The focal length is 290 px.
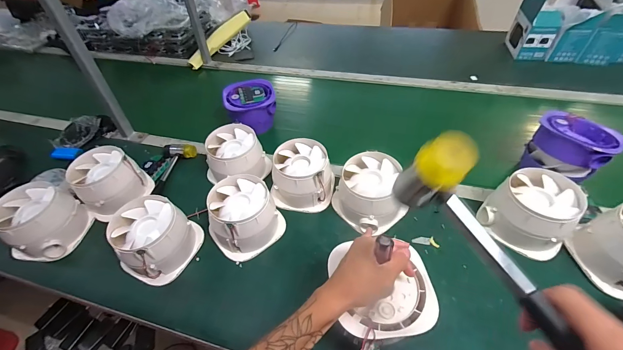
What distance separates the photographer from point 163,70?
3.474 feet

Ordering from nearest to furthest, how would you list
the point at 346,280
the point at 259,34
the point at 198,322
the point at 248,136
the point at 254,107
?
the point at 346,280 < the point at 198,322 < the point at 248,136 < the point at 254,107 < the point at 259,34

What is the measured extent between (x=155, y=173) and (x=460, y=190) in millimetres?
701

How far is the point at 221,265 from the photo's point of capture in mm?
535

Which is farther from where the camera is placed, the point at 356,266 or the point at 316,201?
the point at 316,201

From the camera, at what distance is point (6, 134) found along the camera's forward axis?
0.73m

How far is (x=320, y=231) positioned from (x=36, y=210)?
1.819ft

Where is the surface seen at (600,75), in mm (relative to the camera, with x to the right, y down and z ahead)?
(923, -320, 966)

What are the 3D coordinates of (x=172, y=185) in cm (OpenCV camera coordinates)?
(-32.3, 2.4, 65.8)

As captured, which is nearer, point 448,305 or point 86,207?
point 448,305

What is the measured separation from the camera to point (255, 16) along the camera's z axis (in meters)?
2.51

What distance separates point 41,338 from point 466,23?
2261 millimetres

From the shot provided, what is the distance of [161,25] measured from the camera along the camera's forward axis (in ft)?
3.36

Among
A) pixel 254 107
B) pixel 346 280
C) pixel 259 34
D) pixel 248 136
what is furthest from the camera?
pixel 259 34

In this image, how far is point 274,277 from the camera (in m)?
0.52

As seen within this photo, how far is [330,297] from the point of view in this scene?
0.35 meters

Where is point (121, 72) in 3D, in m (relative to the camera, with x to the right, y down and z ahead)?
(-0.636, -0.340, 0.943)

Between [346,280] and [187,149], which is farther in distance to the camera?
[187,149]

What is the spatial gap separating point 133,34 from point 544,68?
1.39m

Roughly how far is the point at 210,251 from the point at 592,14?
1175mm

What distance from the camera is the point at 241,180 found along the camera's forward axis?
1.855 ft

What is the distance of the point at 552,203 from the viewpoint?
520 mm

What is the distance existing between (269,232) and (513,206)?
43.9cm
